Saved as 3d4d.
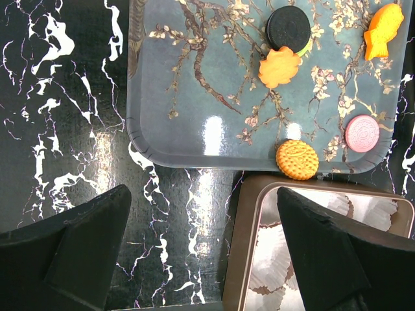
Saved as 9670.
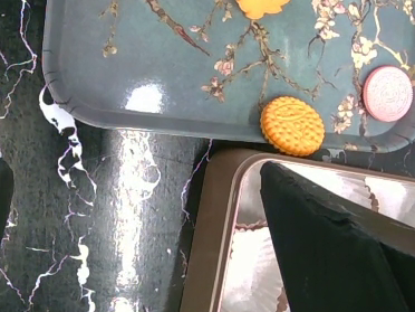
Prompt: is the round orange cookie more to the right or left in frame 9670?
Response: Right

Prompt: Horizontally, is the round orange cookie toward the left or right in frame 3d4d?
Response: Right

